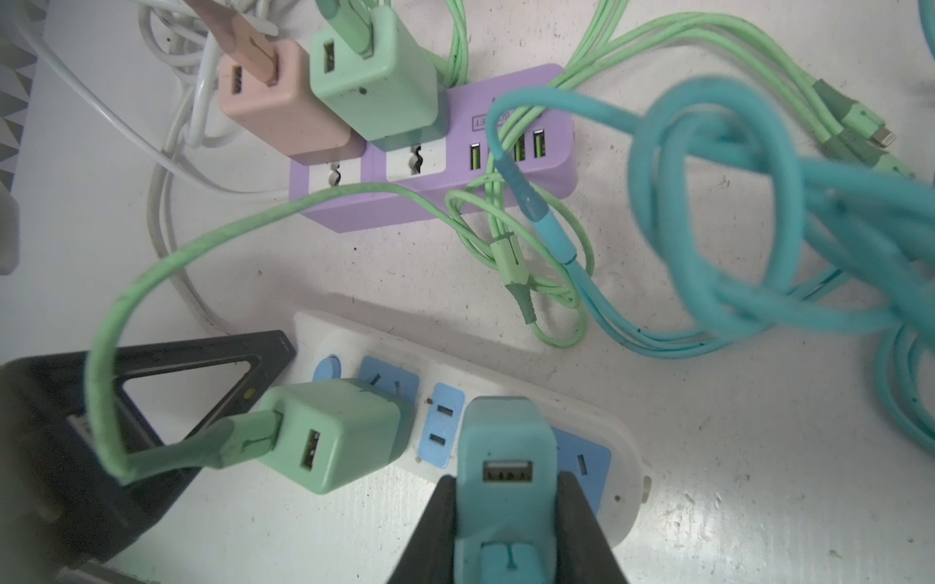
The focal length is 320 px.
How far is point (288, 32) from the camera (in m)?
0.24
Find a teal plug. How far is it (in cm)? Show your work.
Pixel: (505, 439)
Edge pixels: (456, 489), (556, 492)
Size in the image = √((556 - 456)² + (492 - 489)²) = 100 px
Physical size ≈ 2.4 cm
Distance = focal length × physical size / size in the image = 320 × 2.4 / 100 = 7.7 cm
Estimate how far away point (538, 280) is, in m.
0.16
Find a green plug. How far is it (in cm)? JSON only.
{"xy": [334, 434], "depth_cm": 11.3}
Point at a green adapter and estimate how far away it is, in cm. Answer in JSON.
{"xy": [379, 81], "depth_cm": 12.0}
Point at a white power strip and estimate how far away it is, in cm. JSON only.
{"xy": [354, 343], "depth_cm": 16.5}
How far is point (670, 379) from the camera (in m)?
0.15
